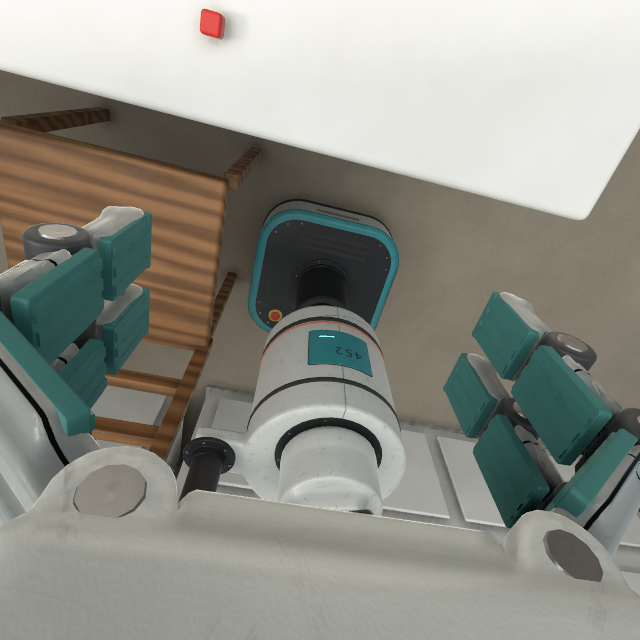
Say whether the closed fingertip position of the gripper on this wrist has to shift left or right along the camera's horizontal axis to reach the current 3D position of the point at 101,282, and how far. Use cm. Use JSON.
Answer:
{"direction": "left", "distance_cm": 5.5}

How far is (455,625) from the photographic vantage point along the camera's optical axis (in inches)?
1.67

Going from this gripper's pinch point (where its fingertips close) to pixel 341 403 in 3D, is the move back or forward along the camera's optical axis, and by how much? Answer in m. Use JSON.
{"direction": "forward", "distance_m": 0.491}

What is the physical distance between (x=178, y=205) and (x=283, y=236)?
40.5 cm

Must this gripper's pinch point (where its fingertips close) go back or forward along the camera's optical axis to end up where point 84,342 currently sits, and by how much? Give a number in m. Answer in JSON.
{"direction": "back", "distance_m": 0.036}

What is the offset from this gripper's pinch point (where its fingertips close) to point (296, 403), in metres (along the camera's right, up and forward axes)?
(-0.037, -0.139, 0.498)

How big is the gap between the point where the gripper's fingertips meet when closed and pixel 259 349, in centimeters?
158.9

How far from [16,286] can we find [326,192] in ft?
4.486

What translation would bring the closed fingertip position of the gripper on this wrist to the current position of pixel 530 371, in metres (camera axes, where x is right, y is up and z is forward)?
(0.063, -0.018, -0.032)

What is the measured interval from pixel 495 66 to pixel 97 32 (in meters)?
0.555

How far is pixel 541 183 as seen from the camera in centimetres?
64.8

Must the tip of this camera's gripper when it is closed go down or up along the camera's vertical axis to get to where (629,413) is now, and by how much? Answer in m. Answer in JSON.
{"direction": "down", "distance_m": 0.025}

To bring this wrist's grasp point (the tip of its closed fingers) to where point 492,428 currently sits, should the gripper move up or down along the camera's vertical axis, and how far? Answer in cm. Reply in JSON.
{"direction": "down", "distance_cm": 3.8}

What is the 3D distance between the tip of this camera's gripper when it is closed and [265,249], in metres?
1.157

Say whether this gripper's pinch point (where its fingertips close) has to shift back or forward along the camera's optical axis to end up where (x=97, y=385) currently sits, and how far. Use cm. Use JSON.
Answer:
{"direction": "back", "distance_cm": 3.2}

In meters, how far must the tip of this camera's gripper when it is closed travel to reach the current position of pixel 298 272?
1.169

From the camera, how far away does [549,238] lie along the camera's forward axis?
1465 mm

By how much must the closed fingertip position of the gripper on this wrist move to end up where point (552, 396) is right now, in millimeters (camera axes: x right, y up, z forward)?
(64, -24, -42)

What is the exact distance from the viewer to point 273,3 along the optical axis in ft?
1.734

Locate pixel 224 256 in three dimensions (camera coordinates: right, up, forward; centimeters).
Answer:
(-35.9, 23.8, 149.5)
